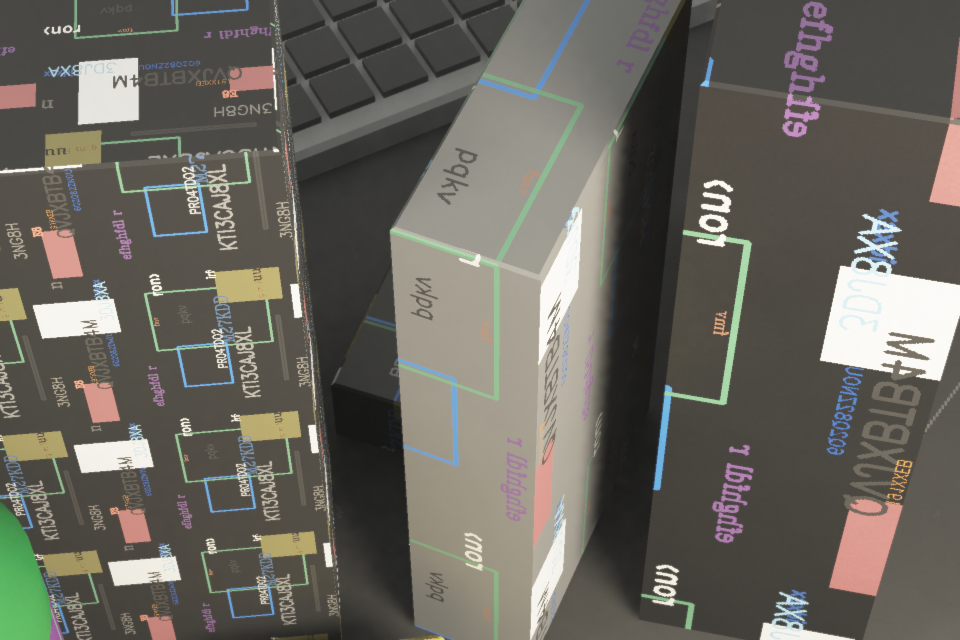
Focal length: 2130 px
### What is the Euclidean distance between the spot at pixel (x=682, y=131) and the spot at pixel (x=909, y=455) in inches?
8.7

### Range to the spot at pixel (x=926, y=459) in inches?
24.4

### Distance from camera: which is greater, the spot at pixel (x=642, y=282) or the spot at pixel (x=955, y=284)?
spot at pixel (x=642, y=282)

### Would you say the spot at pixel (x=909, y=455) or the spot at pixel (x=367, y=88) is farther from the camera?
spot at pixel (x=367, y=88)

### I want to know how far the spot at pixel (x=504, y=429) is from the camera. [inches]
19.2

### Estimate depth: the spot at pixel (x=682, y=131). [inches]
27.3

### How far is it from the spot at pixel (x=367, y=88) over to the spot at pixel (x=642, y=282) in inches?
6.6

